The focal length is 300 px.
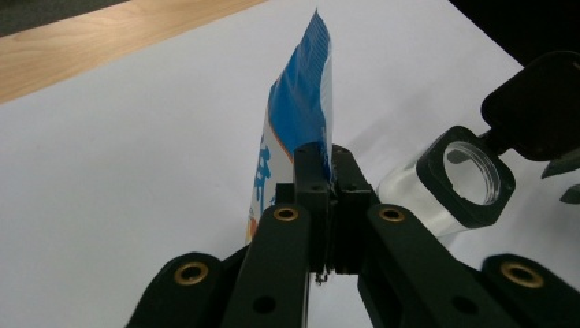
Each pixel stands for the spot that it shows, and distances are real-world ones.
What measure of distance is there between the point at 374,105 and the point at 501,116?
13.5cm

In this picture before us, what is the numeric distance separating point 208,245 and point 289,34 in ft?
0.892

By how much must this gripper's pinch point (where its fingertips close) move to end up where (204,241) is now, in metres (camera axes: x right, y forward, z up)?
(-0.079, 0.126, -0.056)

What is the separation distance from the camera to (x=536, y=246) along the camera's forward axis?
33.8 centimetres

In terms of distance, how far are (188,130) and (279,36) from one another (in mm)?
176

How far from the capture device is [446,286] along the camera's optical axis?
51 millimetres

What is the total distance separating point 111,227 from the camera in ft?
0.735

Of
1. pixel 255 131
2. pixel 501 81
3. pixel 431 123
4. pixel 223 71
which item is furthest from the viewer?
pixel 501 81

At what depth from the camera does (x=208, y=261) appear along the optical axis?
0.204 feet

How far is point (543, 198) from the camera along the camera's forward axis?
375mm

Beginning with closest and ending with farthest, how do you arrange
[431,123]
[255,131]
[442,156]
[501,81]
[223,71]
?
[442,156]
[255,131]
[223,71]
[431,123]
[501,81]

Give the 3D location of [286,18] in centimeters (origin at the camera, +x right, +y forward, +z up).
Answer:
(-0.3, 38.4, 18.9)

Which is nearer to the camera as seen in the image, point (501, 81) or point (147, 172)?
point (147, 172)

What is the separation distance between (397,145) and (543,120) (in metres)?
0.133

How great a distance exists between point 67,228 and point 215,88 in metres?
0.177

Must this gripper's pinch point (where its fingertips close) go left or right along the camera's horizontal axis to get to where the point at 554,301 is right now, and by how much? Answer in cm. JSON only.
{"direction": "right", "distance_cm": 3.5}

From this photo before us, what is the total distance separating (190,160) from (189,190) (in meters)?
0.028

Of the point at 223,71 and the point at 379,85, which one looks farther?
the point at 379,85

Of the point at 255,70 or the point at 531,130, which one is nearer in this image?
the point at 531,130

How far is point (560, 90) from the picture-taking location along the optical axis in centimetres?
22.4

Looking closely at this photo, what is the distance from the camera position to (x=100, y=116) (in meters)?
0.258

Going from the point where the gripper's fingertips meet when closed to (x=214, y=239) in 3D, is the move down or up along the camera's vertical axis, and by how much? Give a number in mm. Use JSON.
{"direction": "down", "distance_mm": 56}

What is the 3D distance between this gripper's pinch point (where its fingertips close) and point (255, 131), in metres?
0.193

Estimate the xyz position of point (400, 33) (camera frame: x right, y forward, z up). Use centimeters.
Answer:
(16.7, 44.1, 19.5)

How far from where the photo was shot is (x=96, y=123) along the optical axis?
0.254 m

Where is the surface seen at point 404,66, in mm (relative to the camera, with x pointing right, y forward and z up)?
(160, 409, 135)

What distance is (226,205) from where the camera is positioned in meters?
0.256
